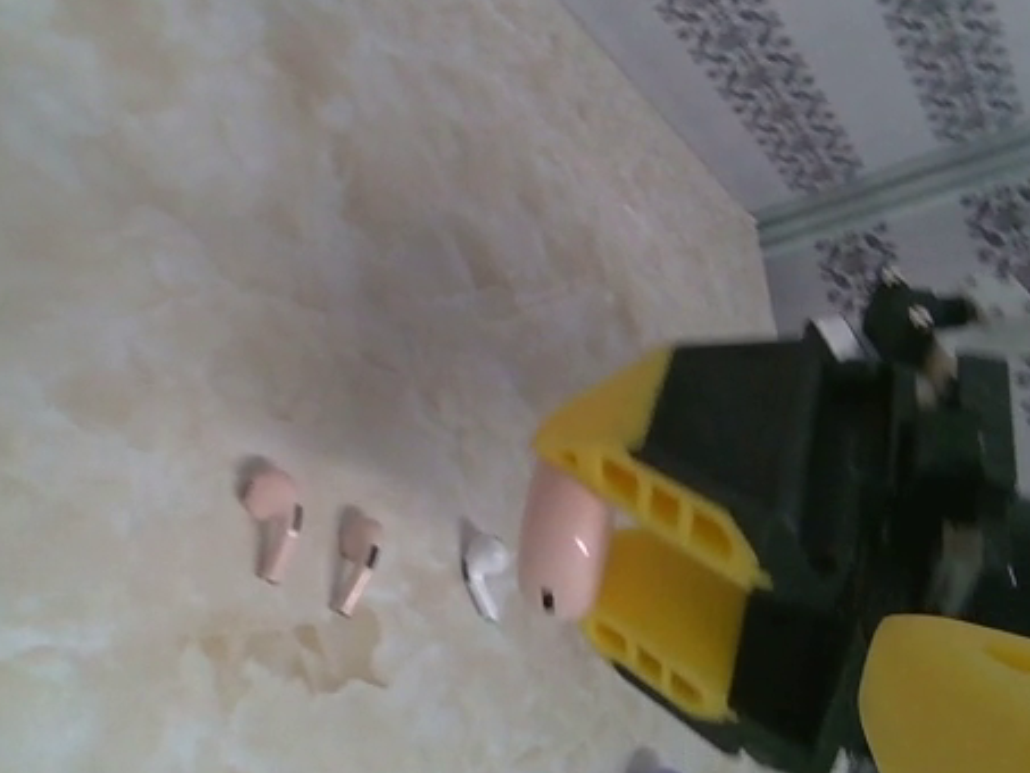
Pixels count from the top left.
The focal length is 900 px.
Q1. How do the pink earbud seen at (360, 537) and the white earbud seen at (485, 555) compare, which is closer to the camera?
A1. The pink earbud

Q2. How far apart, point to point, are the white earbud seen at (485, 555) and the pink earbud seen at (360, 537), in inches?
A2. About 2.7 inches

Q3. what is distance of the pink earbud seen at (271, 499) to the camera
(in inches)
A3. About 10.7 inches

